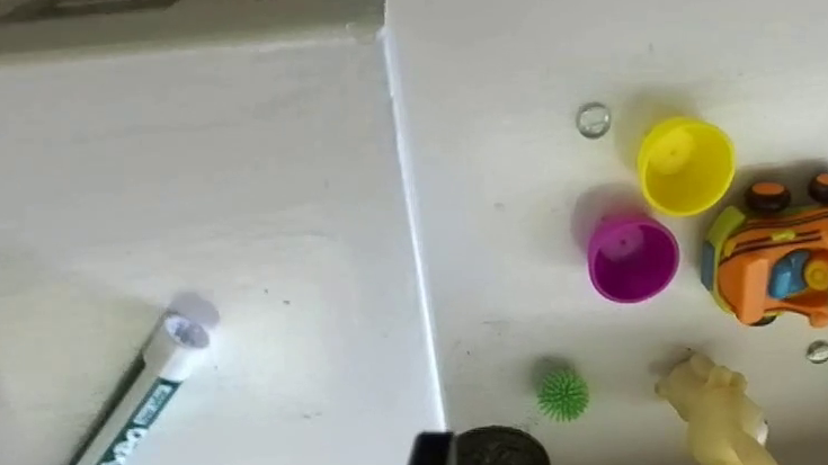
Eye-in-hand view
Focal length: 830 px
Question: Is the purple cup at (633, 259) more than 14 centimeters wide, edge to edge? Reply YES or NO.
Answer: NO

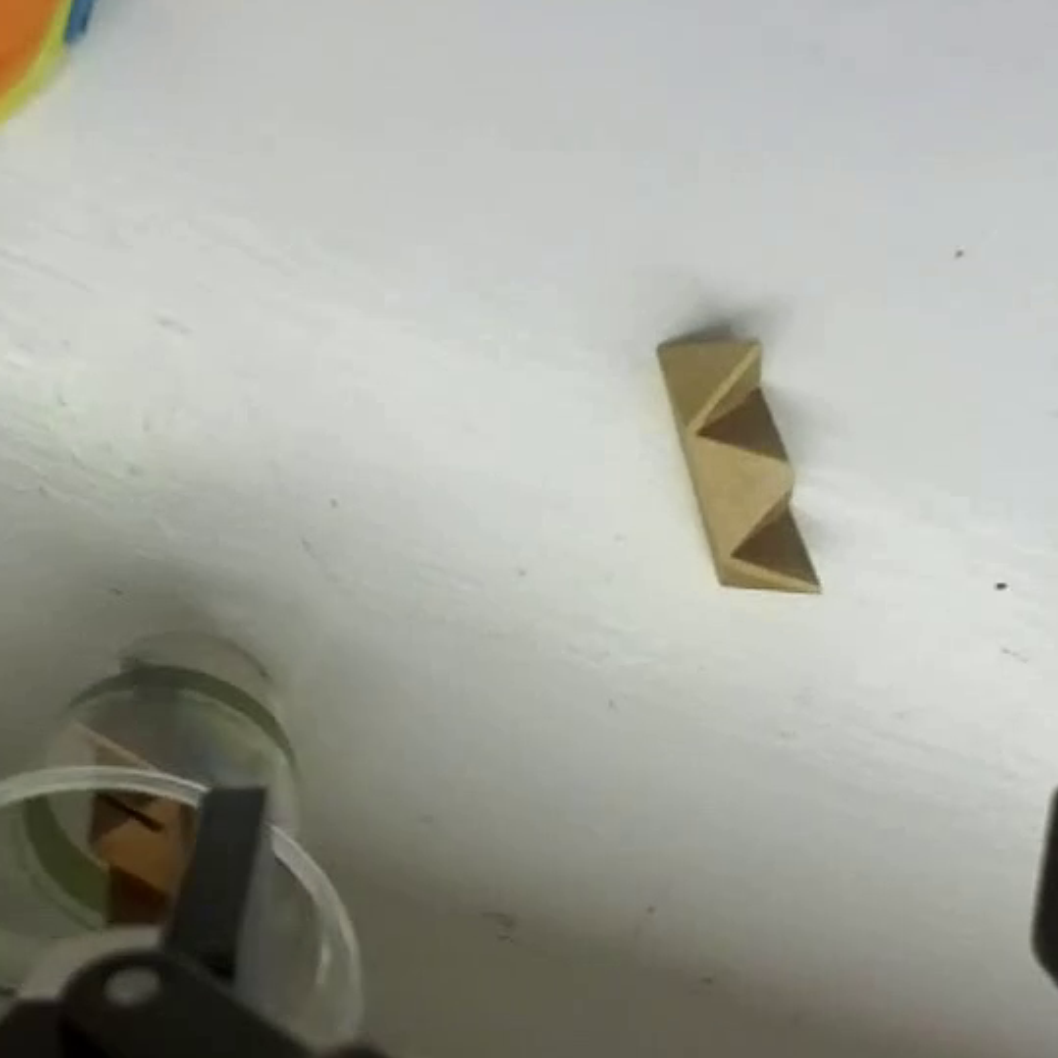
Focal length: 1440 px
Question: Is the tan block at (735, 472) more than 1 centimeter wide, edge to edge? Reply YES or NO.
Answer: YES

